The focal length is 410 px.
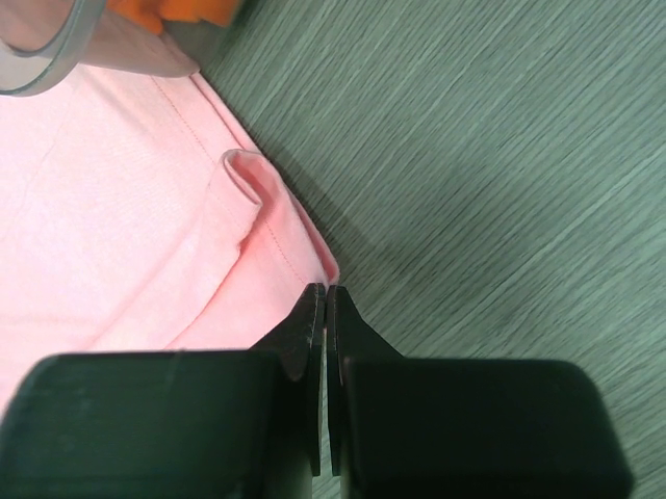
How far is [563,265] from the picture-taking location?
147mm

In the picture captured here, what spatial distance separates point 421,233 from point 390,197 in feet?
0.07

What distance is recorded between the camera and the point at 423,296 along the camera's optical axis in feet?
0.56

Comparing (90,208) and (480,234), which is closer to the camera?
(480,234)

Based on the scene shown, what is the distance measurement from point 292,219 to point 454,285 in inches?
2.97

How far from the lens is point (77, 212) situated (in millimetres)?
252

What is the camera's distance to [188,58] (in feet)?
0.64

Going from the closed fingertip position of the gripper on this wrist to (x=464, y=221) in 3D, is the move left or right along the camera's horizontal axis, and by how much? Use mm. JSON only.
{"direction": "right", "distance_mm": 54}

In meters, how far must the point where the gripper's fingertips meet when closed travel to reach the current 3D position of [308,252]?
0.04

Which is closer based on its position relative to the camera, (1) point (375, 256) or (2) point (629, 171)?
(2) point (629, 171)

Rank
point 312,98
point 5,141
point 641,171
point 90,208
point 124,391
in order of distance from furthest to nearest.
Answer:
point 5,141, point 90,208, point 312,98, point 641,171, point 124,391

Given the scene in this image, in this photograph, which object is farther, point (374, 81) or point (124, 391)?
point (374, 81)

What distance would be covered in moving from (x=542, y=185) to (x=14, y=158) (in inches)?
12.37

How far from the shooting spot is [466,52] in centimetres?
15.5

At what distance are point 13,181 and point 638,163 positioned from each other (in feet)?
1.13

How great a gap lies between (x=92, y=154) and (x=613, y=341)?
0.28 meters

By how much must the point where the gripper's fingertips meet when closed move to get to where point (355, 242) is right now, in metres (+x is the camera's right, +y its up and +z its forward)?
(0.012, 0.021, 0.032)

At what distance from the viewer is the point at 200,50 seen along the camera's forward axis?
0.647 feet

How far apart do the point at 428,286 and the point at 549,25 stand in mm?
105

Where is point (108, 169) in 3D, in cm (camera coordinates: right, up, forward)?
(-13.2, 4.6, 23.7)

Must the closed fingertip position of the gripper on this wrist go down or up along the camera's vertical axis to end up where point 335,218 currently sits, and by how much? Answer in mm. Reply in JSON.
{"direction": "up", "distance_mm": 32}

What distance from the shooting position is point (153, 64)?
17.5 cm

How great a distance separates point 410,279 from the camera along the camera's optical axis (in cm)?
17.2

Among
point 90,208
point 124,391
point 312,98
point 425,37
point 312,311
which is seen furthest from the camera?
point 90,208

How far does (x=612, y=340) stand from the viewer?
143 millimetres

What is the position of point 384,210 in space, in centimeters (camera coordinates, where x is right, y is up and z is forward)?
(2.1, 1.6, 17.4)

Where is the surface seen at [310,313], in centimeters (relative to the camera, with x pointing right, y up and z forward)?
(-0.7, -1.8, 11.2)
